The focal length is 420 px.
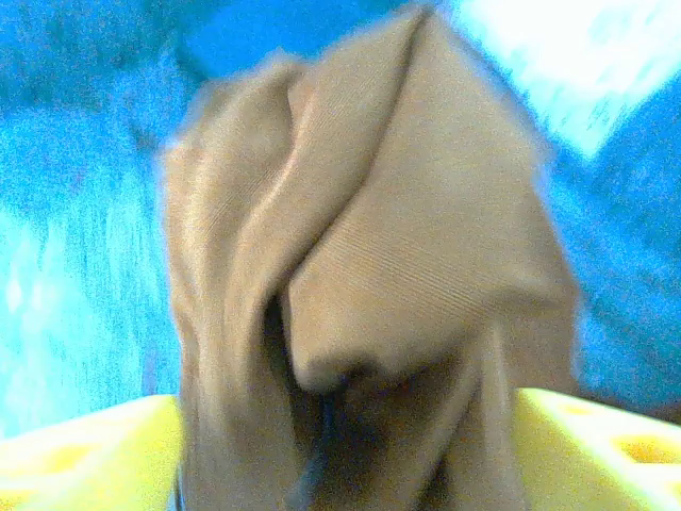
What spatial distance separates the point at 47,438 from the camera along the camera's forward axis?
0.234 feet

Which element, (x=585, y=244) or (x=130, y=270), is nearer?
(x=130, y=270)

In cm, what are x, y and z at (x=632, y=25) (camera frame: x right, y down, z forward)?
(28.7, -22.8, 40.6)

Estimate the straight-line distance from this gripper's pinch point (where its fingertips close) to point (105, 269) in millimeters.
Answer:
362

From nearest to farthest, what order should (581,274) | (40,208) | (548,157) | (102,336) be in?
1. (102,336)
2. (40,208)
3. (581,274)
4. (548,157)

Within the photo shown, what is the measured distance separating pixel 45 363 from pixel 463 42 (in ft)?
1.894

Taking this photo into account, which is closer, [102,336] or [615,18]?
[102,336]

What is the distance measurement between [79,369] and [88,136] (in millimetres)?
256

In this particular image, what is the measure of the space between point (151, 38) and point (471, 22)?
1.350 ft

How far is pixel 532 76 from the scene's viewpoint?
49.9 cm

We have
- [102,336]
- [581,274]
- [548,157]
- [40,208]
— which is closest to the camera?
[102,336]

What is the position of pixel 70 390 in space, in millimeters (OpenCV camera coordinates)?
(-217, 108, 330)

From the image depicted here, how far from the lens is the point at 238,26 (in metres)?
0.487

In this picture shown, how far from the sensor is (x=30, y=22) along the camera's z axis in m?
0.448

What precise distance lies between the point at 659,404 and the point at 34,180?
0.658m

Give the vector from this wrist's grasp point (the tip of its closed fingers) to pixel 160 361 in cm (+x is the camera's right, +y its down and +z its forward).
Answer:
(-15.6, 5.4, 25.8)

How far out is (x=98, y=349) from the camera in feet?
1.139

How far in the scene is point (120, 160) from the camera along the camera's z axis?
0.441 meters

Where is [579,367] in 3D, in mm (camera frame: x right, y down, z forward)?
(237, 112, 411)

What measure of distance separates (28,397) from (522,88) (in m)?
0.602

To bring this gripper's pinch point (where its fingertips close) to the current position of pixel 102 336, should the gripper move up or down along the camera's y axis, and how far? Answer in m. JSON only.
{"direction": "down", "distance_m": 0.034}

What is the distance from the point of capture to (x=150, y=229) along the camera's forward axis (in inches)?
16.07

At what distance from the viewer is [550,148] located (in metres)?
0.534

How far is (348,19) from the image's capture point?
523 mm

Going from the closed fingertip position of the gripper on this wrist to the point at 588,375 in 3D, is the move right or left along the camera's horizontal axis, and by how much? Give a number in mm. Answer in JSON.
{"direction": "right", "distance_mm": 244}

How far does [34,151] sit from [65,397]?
0.864 feet

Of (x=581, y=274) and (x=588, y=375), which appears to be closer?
(x=588, y=375)
